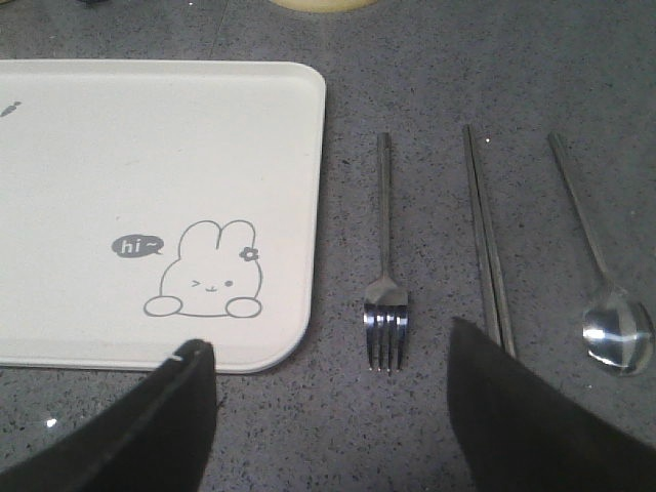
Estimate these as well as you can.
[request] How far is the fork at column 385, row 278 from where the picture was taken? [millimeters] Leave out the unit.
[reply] 296
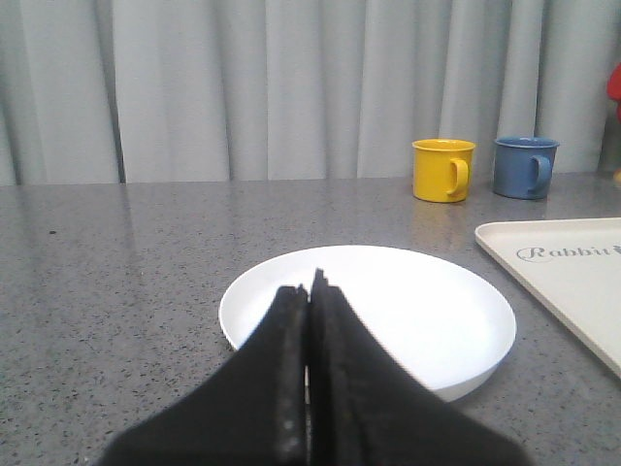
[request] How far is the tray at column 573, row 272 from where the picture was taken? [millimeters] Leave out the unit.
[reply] 394
